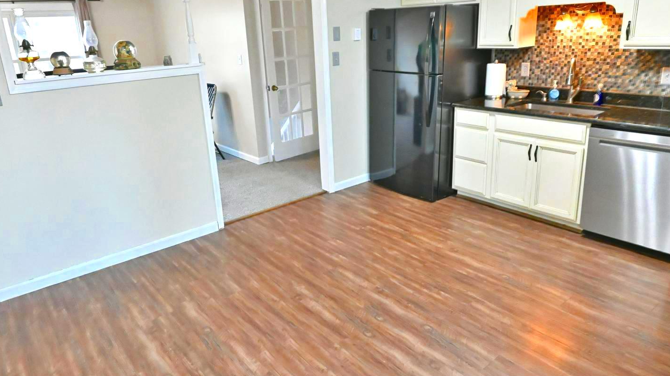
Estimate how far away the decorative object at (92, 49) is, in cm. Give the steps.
Edge pixels: (90, 21), (92, 73)
True span ~ 35.3 cm
Apparent span = sqrt((92 - 90)**2 + (73 - 21)**2) = 52 px
Focal length ~ 460 px
Distance from the camera = focal length * true span / apparent span = 460 * 35.3 / 52 = 312.3 cm
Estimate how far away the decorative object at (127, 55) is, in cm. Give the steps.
Edge pixels: (127, 40), (127, 69)
True span ~ 20.8 cm
Apparent span = 69 - 40 = 29 px
Distance from the camera = focal length * true span / apparent span = 460 * 20.8 / 29 = 329.9 cm
